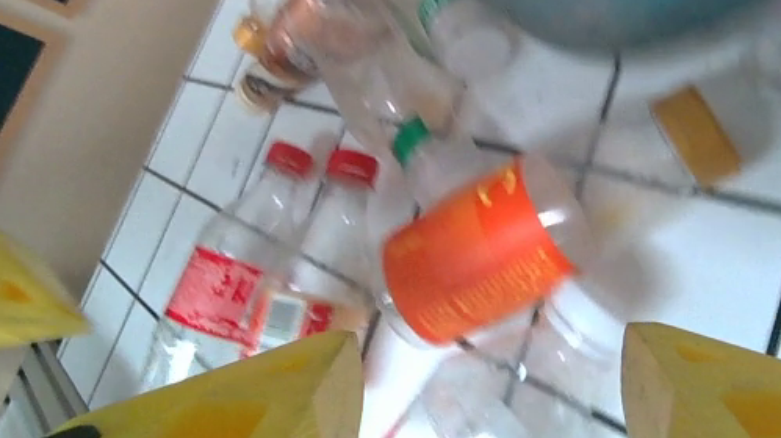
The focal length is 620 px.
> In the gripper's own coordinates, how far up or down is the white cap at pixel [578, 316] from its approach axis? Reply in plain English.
For the arm to point straight at the white cap at pixel [578, 316], its up/down shift in the gripper's own frame is 85 mm down.
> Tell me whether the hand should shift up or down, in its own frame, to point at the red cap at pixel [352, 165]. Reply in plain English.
To aim directly at the red cap at pixel [352, 165], the end effector must shift, in its own frame, down.
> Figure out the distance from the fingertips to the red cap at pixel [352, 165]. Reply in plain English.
About 263 mm from the red cap at pixel [352, 165].
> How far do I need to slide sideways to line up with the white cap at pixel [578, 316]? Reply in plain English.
It comes to 34 mm to the right.
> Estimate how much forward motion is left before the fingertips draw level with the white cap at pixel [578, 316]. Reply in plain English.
Approx. 100 mm.
